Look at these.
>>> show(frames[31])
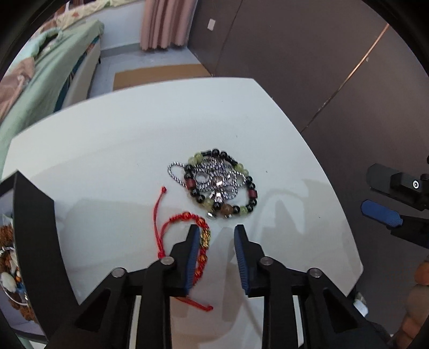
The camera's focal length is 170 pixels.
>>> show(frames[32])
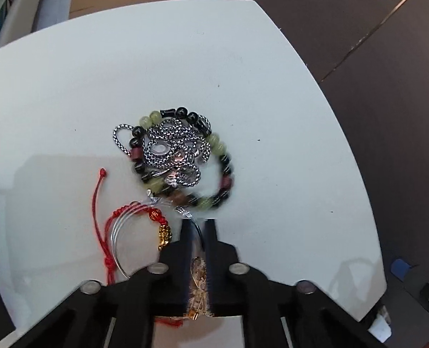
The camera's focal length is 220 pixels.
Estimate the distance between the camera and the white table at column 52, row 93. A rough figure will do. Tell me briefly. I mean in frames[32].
About 12 cm from the camera.
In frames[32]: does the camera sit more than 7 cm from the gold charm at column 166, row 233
Yes.
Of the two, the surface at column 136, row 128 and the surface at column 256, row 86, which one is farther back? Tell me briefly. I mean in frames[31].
The surface at column 256, row 86 is more distant.
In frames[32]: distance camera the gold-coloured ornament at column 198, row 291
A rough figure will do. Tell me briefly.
That's 11 cm.
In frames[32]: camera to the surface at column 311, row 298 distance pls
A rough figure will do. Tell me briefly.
Somewhere near 6 cm.
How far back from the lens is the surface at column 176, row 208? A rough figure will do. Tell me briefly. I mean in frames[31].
Depth: 13 cm.
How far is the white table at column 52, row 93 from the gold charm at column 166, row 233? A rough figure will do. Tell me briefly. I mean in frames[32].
I get 13 cm.
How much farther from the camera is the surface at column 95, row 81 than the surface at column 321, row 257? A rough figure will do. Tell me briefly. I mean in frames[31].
About 61 cm further away.
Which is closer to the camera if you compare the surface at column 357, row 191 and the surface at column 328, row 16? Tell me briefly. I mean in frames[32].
It's the surface at column 357, row 191.
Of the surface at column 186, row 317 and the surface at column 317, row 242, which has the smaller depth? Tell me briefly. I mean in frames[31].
The surface at column 186, row 317 is closer.
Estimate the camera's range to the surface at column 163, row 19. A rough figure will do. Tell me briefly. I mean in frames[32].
Its depth is about 16 cm.
